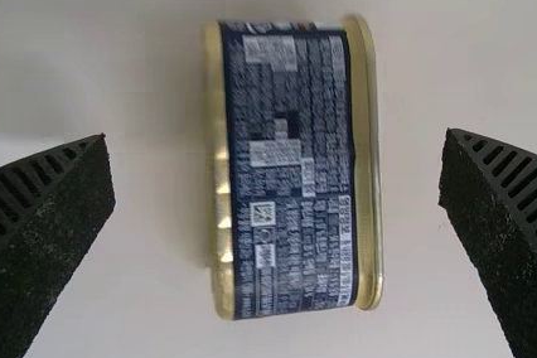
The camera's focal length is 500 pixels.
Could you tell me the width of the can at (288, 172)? 4.8 cm.
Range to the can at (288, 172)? 14.0 cm.
